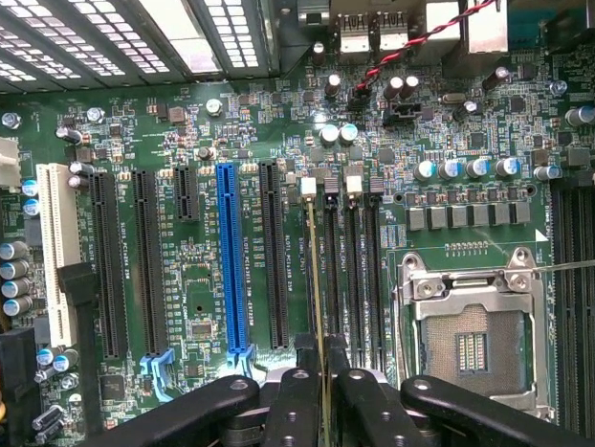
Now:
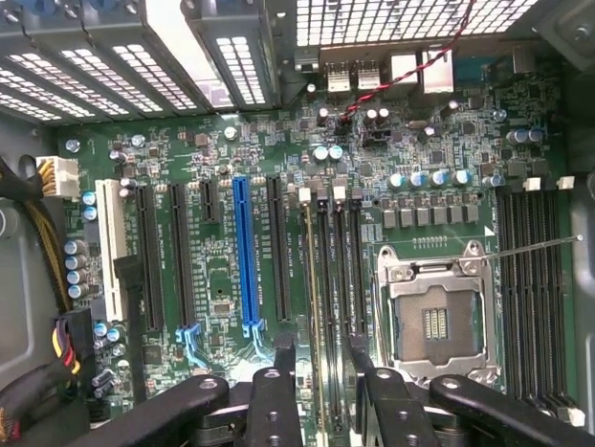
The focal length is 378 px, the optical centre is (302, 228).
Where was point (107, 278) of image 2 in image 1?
[52, 291]
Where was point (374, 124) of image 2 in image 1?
[398, 98]
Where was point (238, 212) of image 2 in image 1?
[223, 207]
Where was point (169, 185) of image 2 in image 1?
[134, 172]
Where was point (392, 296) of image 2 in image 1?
[418, 317]
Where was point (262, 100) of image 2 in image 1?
[255, 64]
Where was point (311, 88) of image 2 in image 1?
[318, 48]
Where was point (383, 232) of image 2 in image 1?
[407, 235]
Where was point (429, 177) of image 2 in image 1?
[467, 166]
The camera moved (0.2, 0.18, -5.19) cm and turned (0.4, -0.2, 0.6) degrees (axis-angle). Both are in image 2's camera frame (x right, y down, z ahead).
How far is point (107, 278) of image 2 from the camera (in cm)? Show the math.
Same point in image 1: (52, 291)
Lens distortion: small
Corrected for the turn = (52, 291) rotated by (-0.4, 0.2, -0.6) degrees = (54, 296)
Shift in x = 54 − 107 = -53 px
Pixels from centre = 54 − 302 = -248 px
Depth = (focal length × move right − pixels from centre × move ahead) ÷ shift = (378 × 0.2 − (-248) × (-5.19)) ÷ (-53) = (75.6 − 1287.12) ÷ (-53) = -1211.52 ÷ (-53) = 22.9 cm
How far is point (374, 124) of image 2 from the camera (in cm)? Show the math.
Same point in image 1: (398, 98)
Lens distortion: small
Corrected for the turn = (398, 98) rotated by (-0.4, 0.2, -0.6) degrees = (398, 100)
Shift in x = 398 − 374 = 24 px
Pixels from centre = 398 − 302 = 96 px
Depth = (focal length × move right − pixels from centre × move ahead) ÷ shift = (378 × 0.2 − 96 × (-5.19)) ÷ 24 = (75.6 − (-498.24)) ÷ 24 = 573.84 ÷ 24 = 23.9 cm
